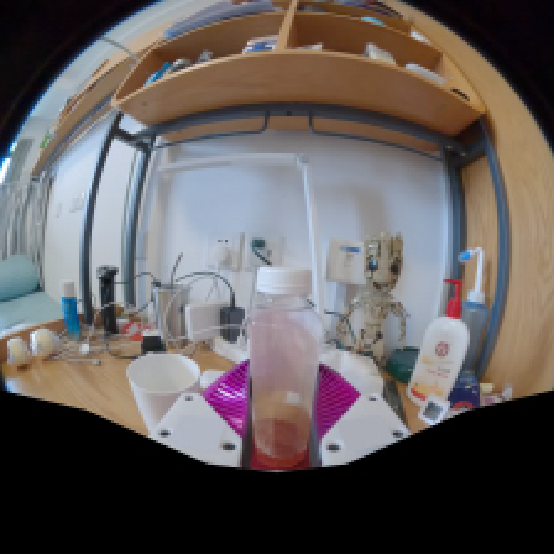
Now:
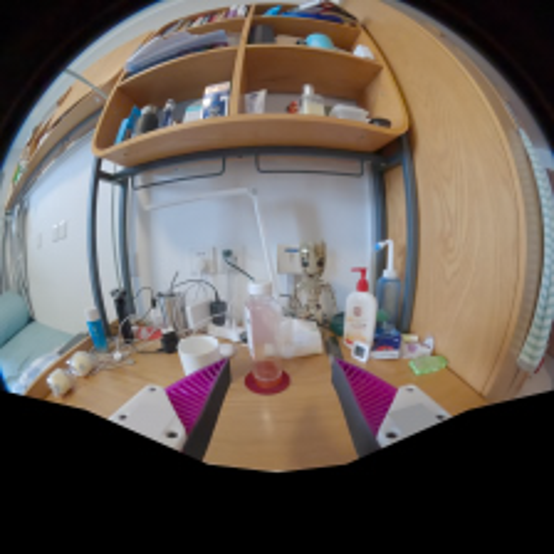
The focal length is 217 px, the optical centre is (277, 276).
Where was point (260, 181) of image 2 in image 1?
[314, 156]
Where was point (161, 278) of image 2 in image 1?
[171, 265]
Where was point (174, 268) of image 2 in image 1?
[187, 255]
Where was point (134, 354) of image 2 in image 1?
[105, 354]
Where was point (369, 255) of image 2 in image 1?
[443, 273]
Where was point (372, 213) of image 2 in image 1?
[449, 217]
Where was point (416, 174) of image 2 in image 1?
[501, 166]
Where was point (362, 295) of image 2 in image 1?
[451, 324]
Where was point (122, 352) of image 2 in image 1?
[92, 346]
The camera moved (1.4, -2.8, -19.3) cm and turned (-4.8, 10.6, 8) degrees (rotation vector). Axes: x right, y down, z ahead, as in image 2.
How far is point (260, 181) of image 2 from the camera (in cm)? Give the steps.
Match in image 1: (314, 156)
Lens distortion: too large to triangulate
Depth by eye ≈ 61.2 cm
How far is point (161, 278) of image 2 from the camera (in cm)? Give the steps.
Match in image 1: (171, 265)
Lens distortion: too large to triangulate
Depth by eye ≈ 64.3 cm
